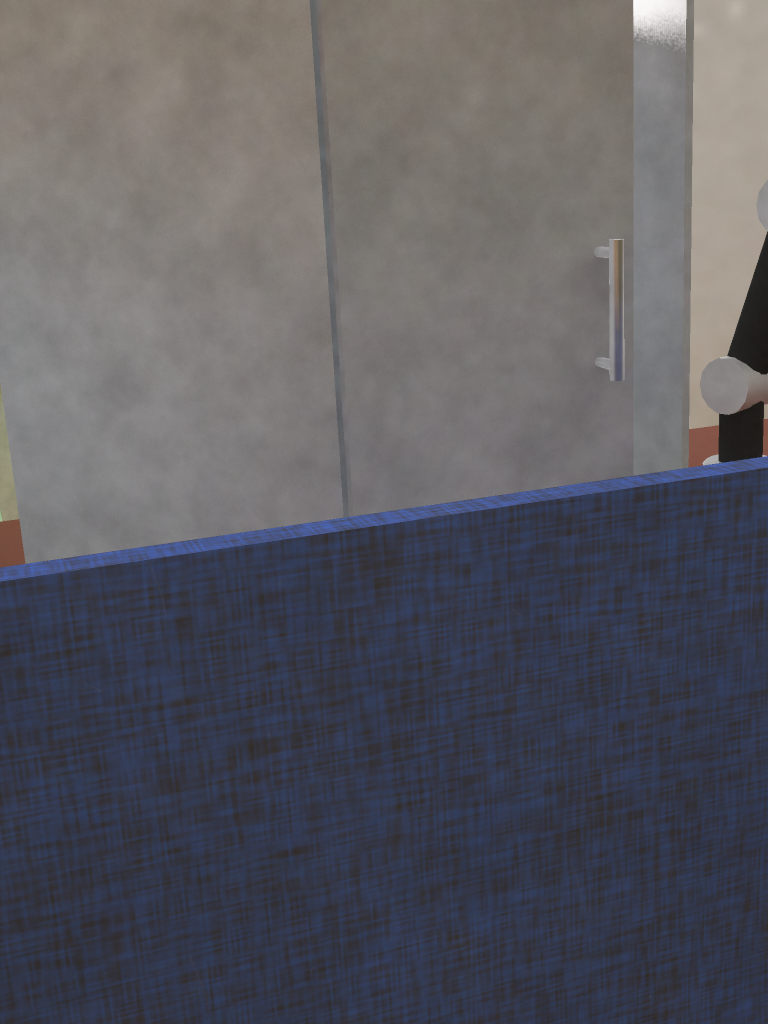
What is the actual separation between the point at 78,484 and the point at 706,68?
4056mm

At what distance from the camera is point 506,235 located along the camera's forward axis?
0.898m

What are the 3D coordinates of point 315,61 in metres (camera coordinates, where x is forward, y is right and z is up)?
(0.842, -0.047, 0.311)

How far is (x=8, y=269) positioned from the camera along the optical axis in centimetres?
96.1

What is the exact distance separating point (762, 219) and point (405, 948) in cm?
96.3

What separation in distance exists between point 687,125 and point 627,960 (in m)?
0.785

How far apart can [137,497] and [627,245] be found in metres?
0.431

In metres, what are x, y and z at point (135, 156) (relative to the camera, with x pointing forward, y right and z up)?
(0.900, -0.183, 0.262)

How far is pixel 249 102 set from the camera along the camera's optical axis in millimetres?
861

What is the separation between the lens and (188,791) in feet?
1.761

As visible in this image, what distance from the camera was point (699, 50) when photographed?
4446 millimetres

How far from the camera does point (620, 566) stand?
583mm

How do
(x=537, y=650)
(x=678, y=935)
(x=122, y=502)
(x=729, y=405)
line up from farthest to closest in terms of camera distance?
(x=729, y=405)
(x=122, y=502)
(x=678, y=935)
(x=537, y=650)

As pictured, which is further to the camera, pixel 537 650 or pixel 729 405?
pixel 729 405

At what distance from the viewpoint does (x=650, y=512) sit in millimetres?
582

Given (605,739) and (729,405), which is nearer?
(605,739)

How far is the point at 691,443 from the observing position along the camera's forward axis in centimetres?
168.2

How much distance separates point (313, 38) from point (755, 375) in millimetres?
726

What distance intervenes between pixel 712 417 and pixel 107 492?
13.335 feet

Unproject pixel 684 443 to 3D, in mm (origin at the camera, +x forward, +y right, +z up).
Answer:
(1212, 299, 68)

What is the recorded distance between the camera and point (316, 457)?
36.17 inches

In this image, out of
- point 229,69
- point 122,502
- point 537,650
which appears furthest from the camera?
point 122,502
